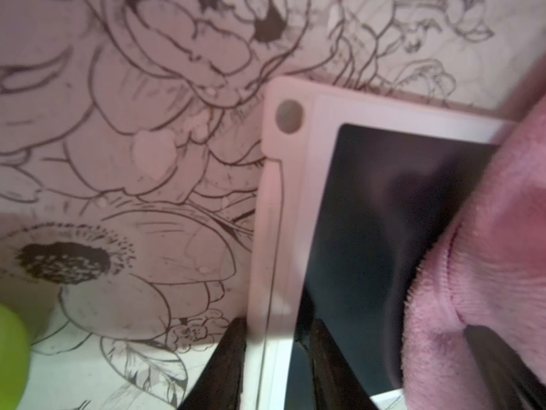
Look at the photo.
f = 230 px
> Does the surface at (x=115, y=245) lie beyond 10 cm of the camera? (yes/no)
No
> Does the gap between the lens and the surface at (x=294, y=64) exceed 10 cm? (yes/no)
No
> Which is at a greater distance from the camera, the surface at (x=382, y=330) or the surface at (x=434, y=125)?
The surface at (x=382, y=330)
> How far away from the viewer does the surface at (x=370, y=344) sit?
11.5 cm
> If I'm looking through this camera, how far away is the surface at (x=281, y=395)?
11.4 cm
